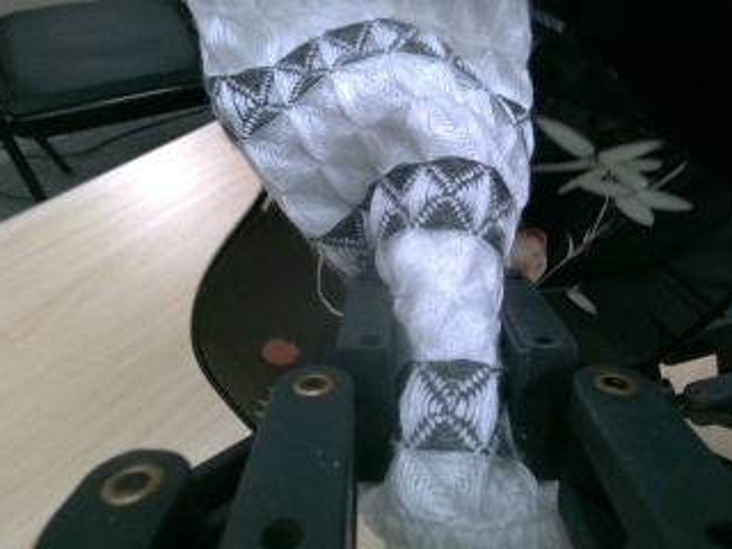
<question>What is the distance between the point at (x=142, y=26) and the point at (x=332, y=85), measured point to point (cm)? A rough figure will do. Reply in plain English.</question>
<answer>The straight-line distance between the point at (x=142, y=26) and the point at (x=332, y=85) is 115 centimetres.</answer>
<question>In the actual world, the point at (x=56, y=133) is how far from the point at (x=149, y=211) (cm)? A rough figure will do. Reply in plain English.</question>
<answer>The 3D distance between the point at (x=56, y=133) and the point at (x=149, y=211) comes to 67 centimetres.</answer>
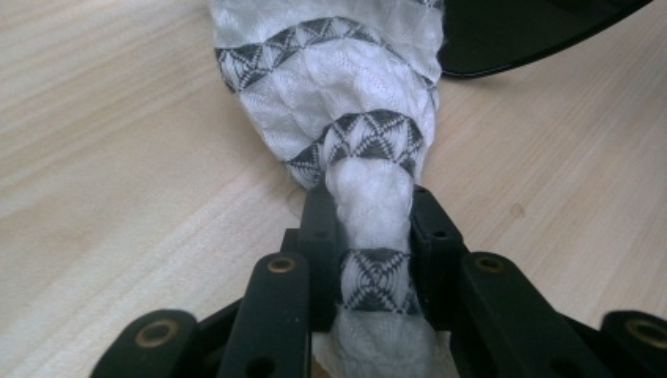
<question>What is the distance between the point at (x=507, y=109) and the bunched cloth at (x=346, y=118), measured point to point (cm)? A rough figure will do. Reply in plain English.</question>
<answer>The straight-line distance between the point at (x=507, y=109) and the bunched cloth at (x=346, y=118) is 10 centimetres.</answer>
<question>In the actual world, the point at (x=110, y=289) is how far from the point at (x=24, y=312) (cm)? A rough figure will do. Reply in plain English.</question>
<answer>The 3D distance between the point at (x=110, y=289) and the point at (x=24, y=312) comes to 2 centimetres.</answer>
